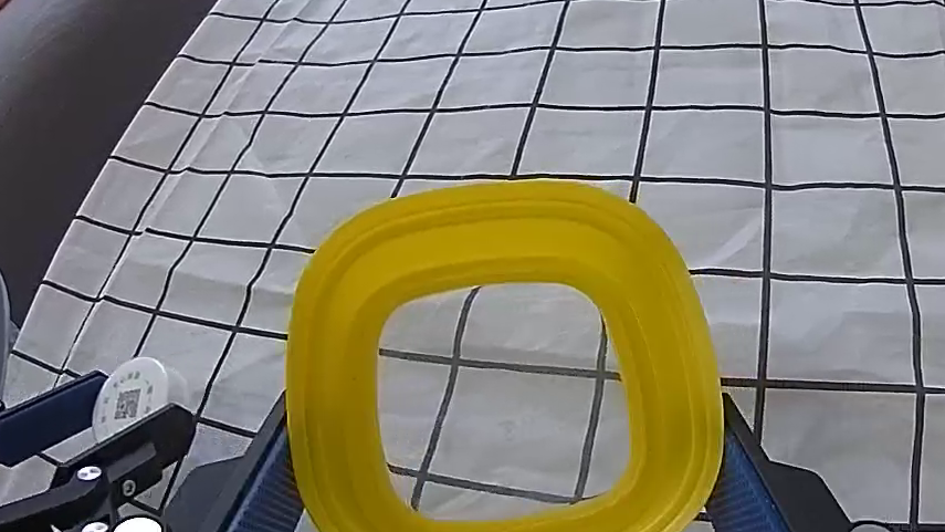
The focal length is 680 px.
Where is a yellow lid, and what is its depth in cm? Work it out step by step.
Pixel: (471, 235)
Edges: (287, 404), (717, 368)
Size in the image = √((717 − 287)² + (404 − 368)²) = 432 px
Actual size ≈ 7.1 cm
Depth = focal length × actual size / size in the image = 680 × 7.1 / 432 = 11.2 cm
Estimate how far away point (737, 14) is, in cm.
28.4
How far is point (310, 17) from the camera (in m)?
0.376
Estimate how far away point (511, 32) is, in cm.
31.6
